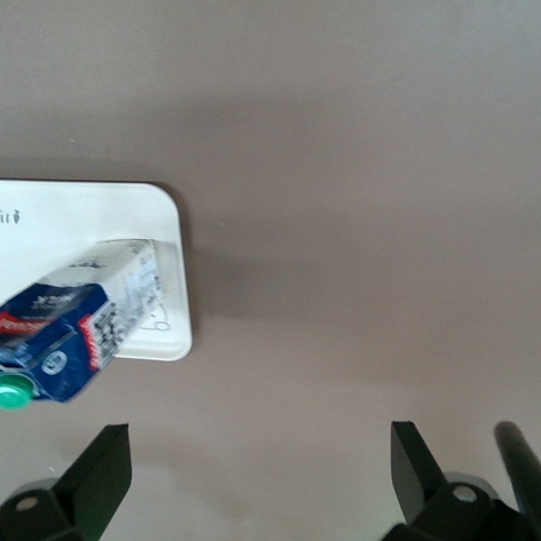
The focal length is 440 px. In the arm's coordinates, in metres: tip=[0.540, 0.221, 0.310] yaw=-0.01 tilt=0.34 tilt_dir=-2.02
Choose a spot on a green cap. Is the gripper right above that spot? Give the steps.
Green cap: at (8, 391)
Going straight down, the gripper lands at: (321, 200)
Offset right in the image ≈ -0.207 m
Offset up in the image ≈ -0.086 m
Image right, in the arm's axes = (cos(yaw), sin(yaw)) = (cos(-0.01), sin(-0.01)) = (1.000, -0.010)
Image up, in the arm's axes = (-sin(yaw), cos(yaw)) = (0.010, 1.000)
Move = offset right · image right + offset up · image up = -0.207 · (1.000, -0.010) + (-0.086) · (0.010, 1.000) = (-0.208, -0.084) m
Goal = tip + move = (0.540, 0.221) + (-0.208, -0.084) = (0.332, 0.137) m
Length of the move = √((-0.208)² + (-0.084)²) = 0.224 m
Lined up (within 0.02 m)? 0.224 ≥ 0.02, so no
